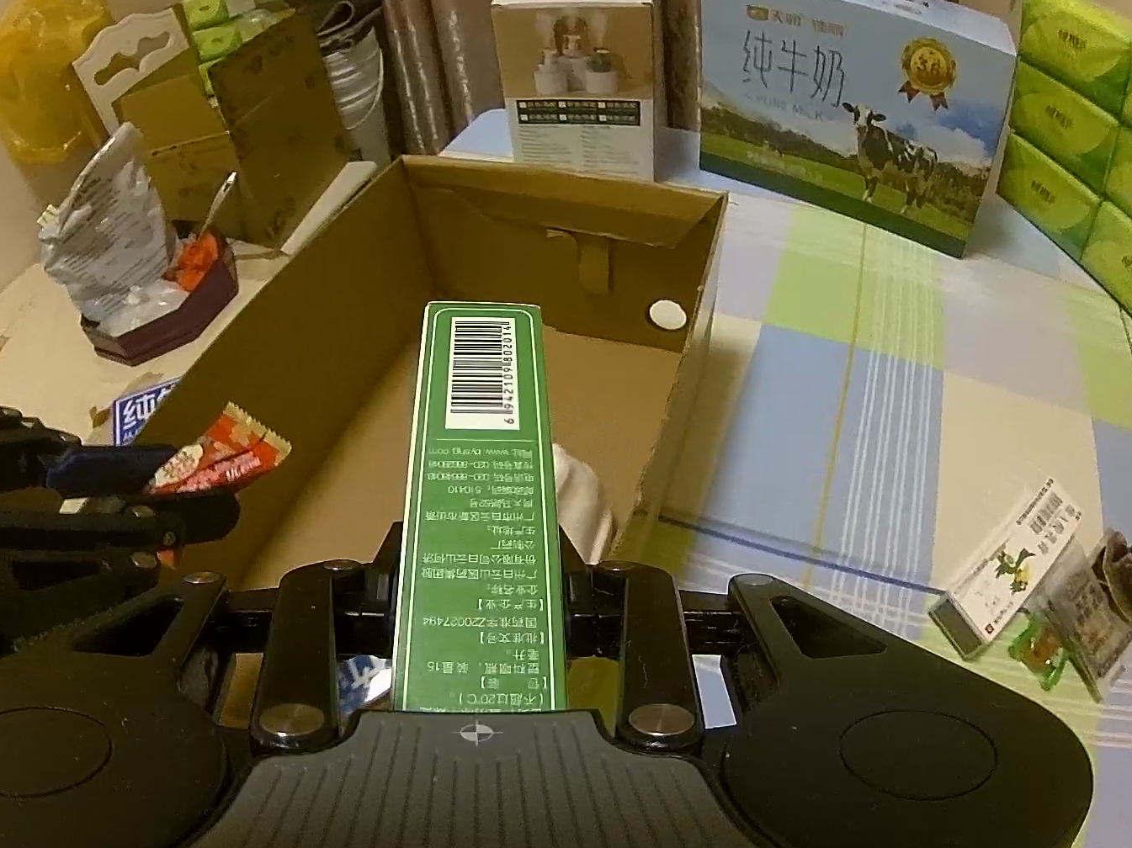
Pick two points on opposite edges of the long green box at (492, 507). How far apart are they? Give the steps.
Physical span ≈ 2.6 cm
Edges: (406, 507), (556, 507)
Apparent span = 556 − 406 = 150 px
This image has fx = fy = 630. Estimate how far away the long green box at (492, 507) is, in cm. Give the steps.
Depth = focal length × physical span ÷ apparent span = 630 × 2.6 ÷ 150 = 10.9 cm
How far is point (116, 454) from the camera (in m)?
0.201
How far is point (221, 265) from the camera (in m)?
1.012
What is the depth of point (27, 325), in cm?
113.9
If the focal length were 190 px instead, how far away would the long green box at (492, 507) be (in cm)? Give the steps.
Depth = focal length × physical span ÷ apparent span = 190 × 2.6 ÷ 150 = 3.3 cm
